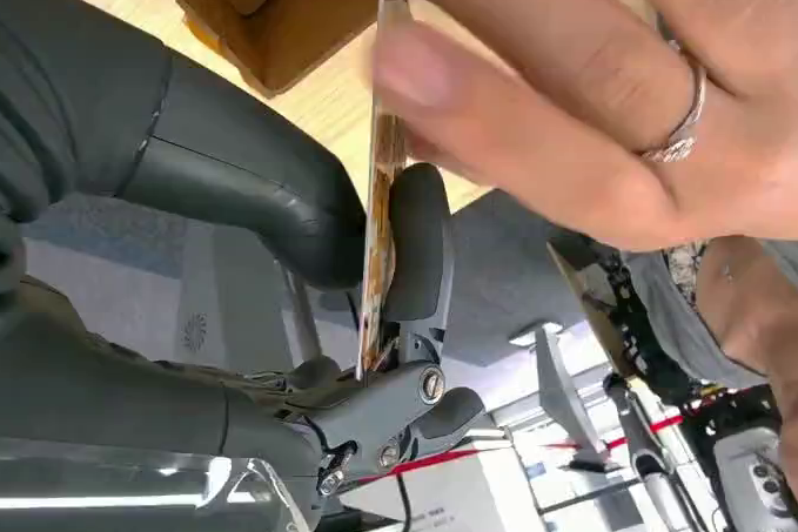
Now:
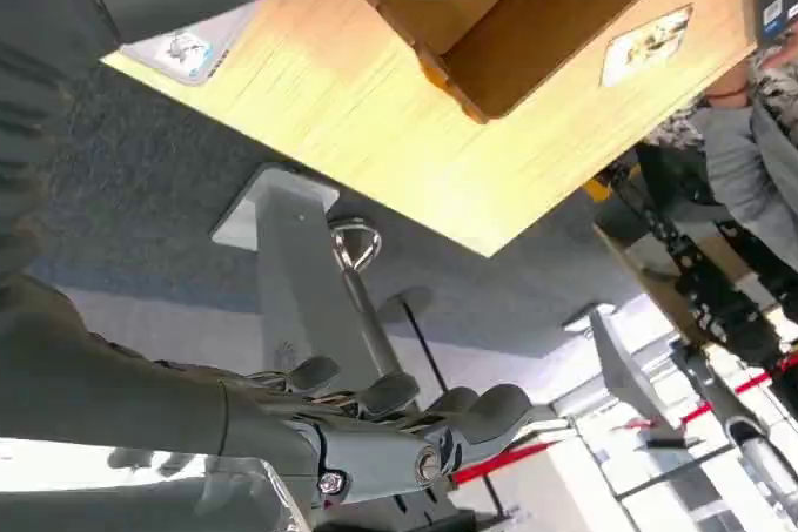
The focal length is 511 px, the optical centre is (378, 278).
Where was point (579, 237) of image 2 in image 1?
[533, 253]
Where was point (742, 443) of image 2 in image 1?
[645, 475]
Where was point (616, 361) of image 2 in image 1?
[554, 380]
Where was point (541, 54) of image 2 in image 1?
[329, 28]
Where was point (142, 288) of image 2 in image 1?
[67, 238]
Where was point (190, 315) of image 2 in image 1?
[119, 274]
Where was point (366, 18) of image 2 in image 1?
out of view
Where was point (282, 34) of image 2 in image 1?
out of view
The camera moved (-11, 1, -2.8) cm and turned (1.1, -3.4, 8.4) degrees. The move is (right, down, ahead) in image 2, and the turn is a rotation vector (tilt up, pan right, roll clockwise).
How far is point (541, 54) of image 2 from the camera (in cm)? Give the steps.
Match in image 1: (329, 28)
Lens distortion: small
With the camera's turn undone = (329, 28) rotated by (-1.1, 3.4, -8.4) degrees = (325, 49)
Shift in x = 325 - 541 = -216 px
Pixels from centre = 325 - 378 = -53 px
Depth = (focal length * move right - pixels from centre * move ahead) / shift = (511 * (-11) - (-53) * (-2.8)) / (-216) = (-5621 - 148.4) / (-216) = -5769.4 / (-216) = 26.7 cm
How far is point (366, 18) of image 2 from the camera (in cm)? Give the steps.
Match in image 1: out of view, so can't triangulate
Estimated depth: about 34.4 cm
